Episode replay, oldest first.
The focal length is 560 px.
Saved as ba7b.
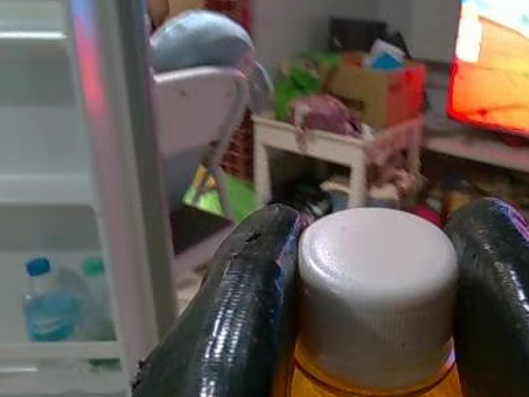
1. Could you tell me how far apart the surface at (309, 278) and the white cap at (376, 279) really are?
1cm
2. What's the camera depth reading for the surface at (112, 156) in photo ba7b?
71cm
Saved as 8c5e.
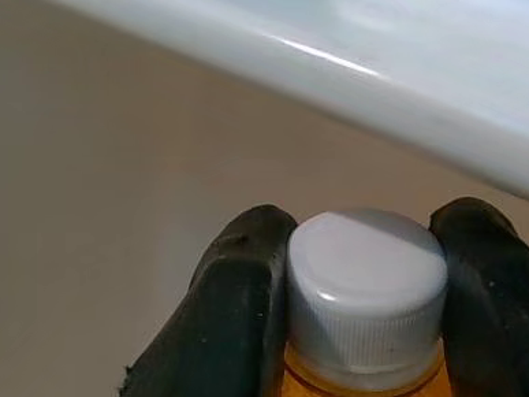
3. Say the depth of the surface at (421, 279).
8cm
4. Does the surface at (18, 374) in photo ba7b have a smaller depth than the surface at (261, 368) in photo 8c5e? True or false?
false
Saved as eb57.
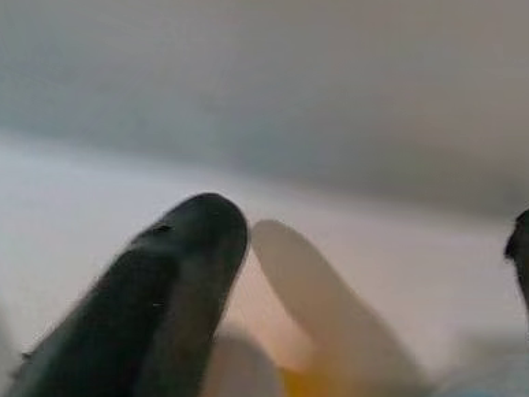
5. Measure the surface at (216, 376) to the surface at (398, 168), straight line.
5cm
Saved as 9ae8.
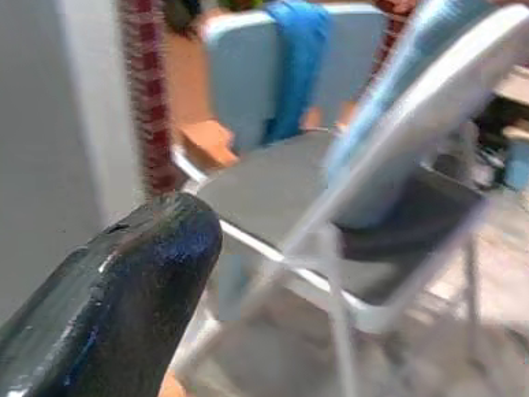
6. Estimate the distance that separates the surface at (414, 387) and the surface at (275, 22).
74cm
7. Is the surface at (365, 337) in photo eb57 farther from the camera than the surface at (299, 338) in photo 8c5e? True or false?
true
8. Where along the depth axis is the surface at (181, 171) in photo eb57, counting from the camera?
11cm
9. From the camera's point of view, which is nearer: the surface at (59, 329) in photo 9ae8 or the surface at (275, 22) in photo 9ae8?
the surface at (59, 329) in photo 9ae8
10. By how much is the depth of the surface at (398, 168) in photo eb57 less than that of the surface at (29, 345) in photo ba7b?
72cm
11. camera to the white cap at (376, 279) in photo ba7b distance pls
8cm
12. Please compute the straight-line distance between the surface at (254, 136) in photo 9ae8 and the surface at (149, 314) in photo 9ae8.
92cm
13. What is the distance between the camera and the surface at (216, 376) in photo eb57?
9cm
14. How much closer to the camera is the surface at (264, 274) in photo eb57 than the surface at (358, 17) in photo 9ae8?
82cm
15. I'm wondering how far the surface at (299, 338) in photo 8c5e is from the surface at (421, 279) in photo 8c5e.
2cm
